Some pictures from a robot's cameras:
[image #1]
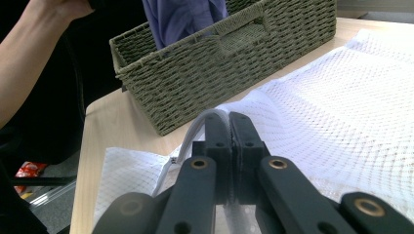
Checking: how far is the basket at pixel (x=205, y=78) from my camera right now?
329 millimetres
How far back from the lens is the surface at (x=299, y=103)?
292 millimetres
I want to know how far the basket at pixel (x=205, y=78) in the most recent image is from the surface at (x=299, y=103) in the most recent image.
141 millimetres
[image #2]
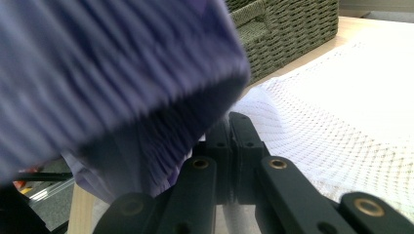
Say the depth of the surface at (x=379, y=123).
227 millimetres
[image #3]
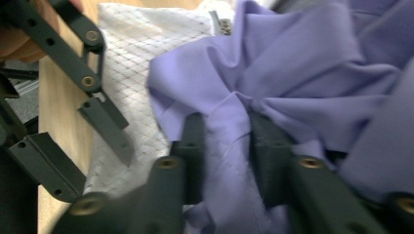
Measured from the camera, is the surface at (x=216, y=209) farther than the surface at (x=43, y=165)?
no
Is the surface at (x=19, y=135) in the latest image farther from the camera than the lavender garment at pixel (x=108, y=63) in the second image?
yes
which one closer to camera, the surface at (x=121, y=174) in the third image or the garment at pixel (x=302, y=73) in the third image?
the garment at pixel (x=302, y=73) in the third image
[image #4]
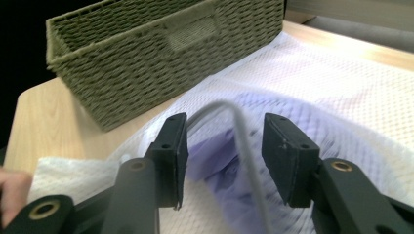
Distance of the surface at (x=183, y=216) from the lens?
206 millimetres
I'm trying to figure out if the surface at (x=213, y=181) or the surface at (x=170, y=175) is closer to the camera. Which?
the surface at (x=170, y=175)
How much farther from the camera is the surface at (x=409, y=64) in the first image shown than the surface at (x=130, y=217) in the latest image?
226 millimetres
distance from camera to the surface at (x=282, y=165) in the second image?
71 millimetres
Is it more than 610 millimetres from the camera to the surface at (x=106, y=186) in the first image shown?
no
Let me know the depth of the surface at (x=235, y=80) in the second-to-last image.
103 millimetres
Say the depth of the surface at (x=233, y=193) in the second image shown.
85 millimetres
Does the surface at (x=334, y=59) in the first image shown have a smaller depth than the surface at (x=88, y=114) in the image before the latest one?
no
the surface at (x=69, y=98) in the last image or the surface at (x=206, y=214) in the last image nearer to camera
the surface at (x=206, y=214) in the last image
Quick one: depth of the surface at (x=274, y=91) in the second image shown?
324 millimetres
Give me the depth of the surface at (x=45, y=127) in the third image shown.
158 millimetres
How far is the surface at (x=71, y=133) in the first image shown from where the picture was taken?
1224 millimetres
